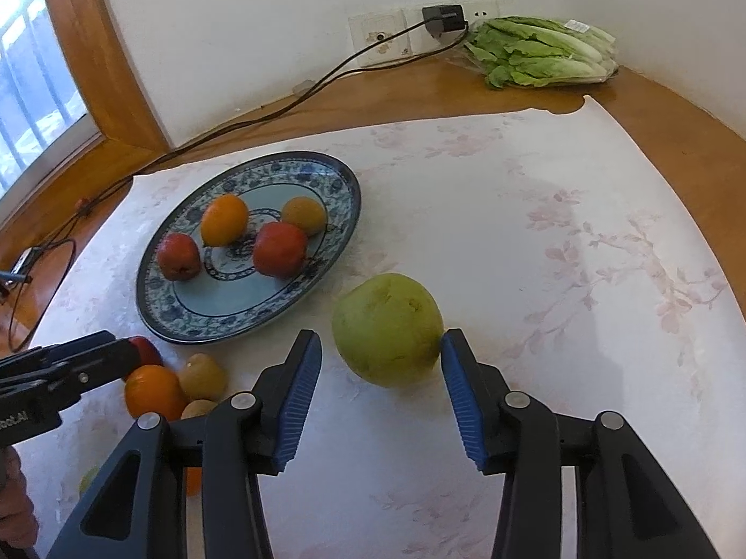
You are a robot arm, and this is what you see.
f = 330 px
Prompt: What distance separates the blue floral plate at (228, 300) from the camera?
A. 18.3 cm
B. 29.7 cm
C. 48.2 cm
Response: A. 18.3 cm

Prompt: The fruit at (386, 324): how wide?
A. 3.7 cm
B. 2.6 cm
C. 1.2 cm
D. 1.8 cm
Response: A. 3.7 cm

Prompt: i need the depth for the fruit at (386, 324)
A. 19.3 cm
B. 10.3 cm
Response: B. 10.3 cm

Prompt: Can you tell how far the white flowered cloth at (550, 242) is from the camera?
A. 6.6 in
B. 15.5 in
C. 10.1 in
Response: A. 6.6 in

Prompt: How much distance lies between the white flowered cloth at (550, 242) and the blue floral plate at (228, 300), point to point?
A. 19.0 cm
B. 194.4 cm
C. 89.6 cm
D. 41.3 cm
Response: A. 19.0 cm

